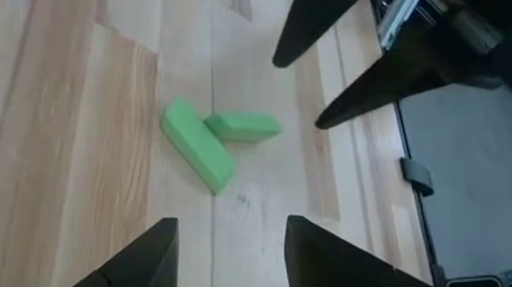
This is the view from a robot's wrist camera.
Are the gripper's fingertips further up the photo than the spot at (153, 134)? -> no
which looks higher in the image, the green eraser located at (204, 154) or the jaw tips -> the green eraser located at (204, 154)
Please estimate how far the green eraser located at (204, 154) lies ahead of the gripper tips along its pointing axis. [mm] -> 137
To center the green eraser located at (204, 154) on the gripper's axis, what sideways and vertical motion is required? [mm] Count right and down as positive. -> [-7, 25]
